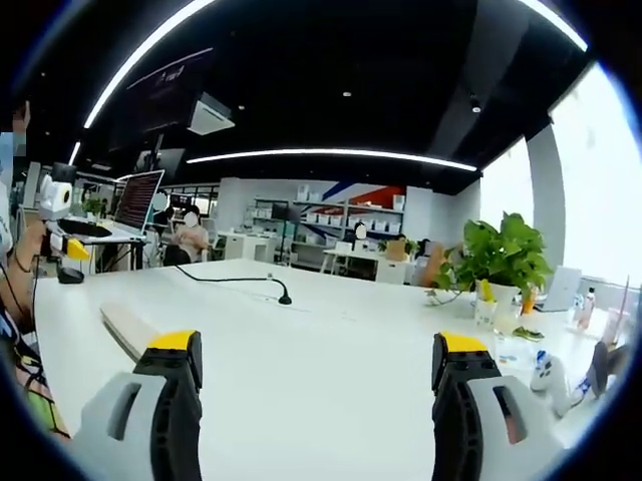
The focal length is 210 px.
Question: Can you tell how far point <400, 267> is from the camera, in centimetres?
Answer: That's 266.0 cm.

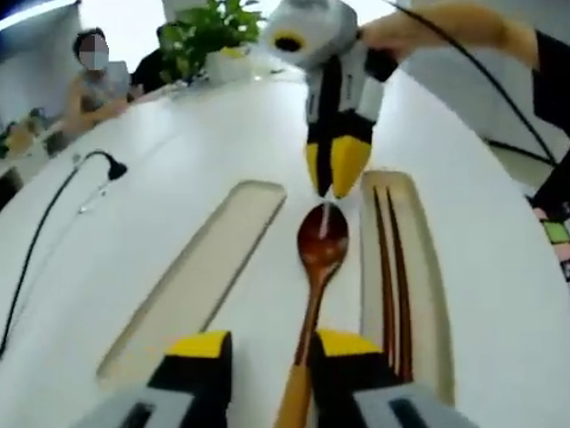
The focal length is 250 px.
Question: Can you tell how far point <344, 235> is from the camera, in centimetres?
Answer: That's 18.2 cm.

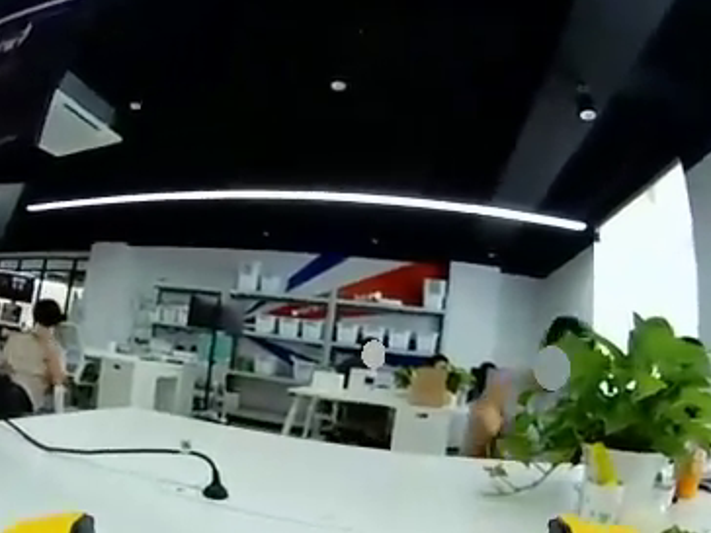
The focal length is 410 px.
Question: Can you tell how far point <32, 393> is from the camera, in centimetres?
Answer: That's 182.8 cm.

